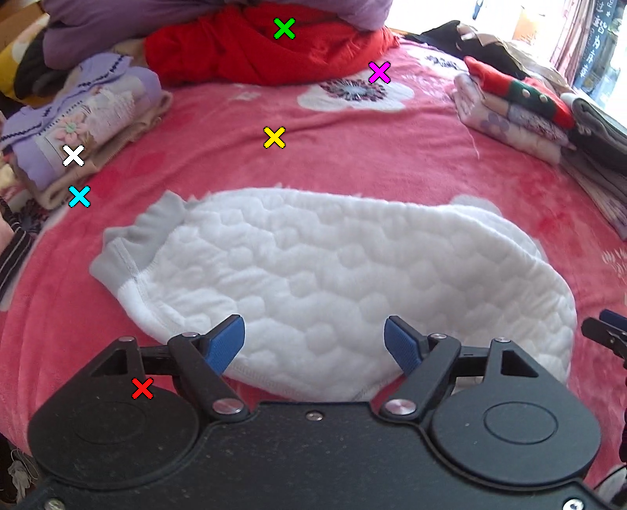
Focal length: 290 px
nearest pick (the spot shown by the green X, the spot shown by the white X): The spot shown by the white X
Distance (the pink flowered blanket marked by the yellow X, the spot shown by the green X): 10.4 inches
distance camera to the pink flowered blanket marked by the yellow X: 13.8 inches
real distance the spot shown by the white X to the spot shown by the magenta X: 22.9 inches
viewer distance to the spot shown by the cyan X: 10.5 inches
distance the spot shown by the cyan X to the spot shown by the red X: 13.2 inches
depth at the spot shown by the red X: 2.4 inches
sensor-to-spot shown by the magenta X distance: 20.9 inches
